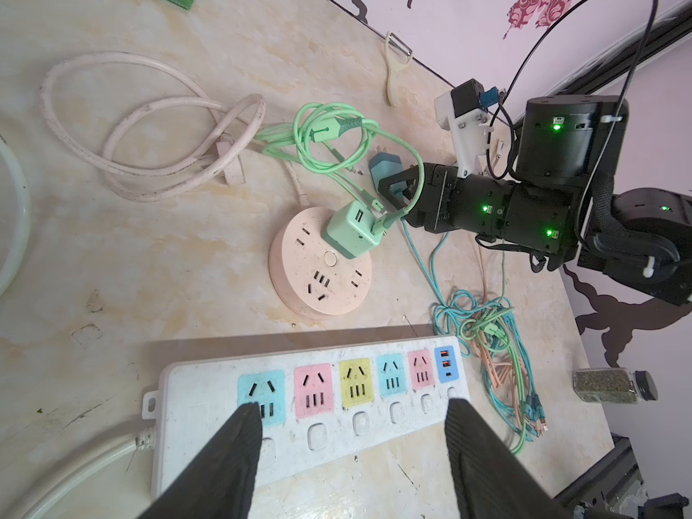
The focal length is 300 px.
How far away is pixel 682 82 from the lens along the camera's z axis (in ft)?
1.954

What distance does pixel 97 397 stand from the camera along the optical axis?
0.194 meters

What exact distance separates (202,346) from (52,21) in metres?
0.266

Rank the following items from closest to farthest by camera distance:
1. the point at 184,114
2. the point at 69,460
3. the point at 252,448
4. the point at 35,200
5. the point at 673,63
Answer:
the point at 252,448, the point at 69,460, the point at 35,200, the point at 184,114, the point at 673,63

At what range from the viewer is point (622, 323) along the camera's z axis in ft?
2.135

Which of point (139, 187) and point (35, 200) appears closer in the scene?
point (35, 200)

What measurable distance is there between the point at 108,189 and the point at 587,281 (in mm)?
895

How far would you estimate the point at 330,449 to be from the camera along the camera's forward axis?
239 mm

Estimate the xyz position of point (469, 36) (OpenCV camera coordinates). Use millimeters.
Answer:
(255, -431, 604)

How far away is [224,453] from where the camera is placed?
0.073m

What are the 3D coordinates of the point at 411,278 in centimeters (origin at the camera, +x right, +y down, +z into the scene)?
(8.5, 2.2, 39.3)

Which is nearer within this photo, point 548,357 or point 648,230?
point 648,230

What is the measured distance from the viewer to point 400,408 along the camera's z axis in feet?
0.939

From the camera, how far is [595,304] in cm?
69.3

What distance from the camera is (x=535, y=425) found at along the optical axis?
0.445m

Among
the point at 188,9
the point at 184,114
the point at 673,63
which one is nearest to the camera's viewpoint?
the point at 184,114

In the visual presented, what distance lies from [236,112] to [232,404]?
0.739 feet

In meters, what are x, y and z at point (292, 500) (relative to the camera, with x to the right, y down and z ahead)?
(-0.041, 0.173, 0.242)

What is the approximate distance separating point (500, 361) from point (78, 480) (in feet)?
1.551

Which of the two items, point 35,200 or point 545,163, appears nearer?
point 35,200

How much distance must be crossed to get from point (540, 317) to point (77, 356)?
2.147 feet

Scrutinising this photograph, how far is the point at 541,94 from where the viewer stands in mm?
771

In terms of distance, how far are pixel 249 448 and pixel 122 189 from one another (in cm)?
20.3
